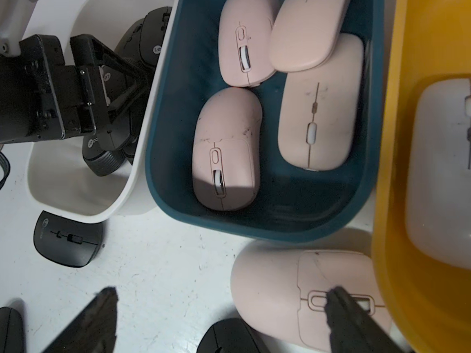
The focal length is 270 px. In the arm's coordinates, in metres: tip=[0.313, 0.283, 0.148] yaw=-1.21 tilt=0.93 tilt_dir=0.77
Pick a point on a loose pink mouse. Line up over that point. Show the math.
Loose pink mouse: pixel (282, 292)
Spot straight below the gripper: (293, 281)
Error right in the image: about -0.007 m
Error up in the image: about -0.006 m
Image right, in the arm's axes = (cos(yaw), sin(yaw)) = (cos(-1.21), sin(-1.21)) = (0.353, -0.936)
Image up, in the arm's axes = (-sin(yaw), cos(yaw)) = (0.936, 0.353)
Move = error right * image right + error up * image up = -0.007 * (0.353, -0.936) + (-0.006) * (0.936, 0.353) = (-0.008, 0.004) m
Target = tip + move = (0.313, 0.283) + (-0.008, 0.004) = (0.305, 0.287) m
Distance to move = sqrt((-0.008)^2 + 0.004^2) = 0.009 m
Lined up before the move (within 0.02 m)? 0.009 < 0.02, so yes
